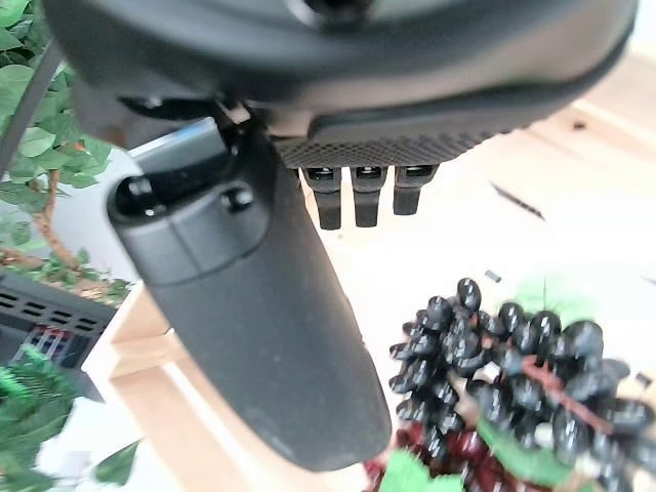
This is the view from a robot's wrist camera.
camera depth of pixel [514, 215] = 23.9 cm
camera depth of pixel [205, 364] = 6.6 cm
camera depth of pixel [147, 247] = 5.2 cm
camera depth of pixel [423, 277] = 26.7 cm
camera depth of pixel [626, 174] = 18.1 cm
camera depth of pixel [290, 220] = 6.3 cm
